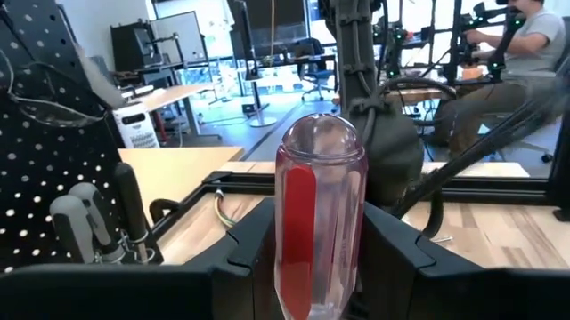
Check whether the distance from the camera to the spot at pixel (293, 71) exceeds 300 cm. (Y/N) Y
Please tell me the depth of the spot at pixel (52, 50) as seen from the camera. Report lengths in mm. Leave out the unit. 328
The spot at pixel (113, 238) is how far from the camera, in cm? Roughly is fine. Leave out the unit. 34
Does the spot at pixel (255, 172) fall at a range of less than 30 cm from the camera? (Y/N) N
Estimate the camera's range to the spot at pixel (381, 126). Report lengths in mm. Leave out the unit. 217
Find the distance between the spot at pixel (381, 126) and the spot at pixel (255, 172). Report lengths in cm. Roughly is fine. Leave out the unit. 59
